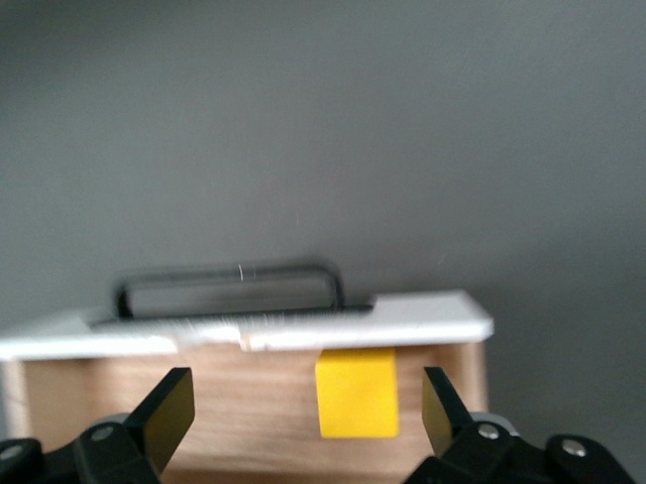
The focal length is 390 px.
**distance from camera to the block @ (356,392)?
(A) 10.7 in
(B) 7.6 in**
A

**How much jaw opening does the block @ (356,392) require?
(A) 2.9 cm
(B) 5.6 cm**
B

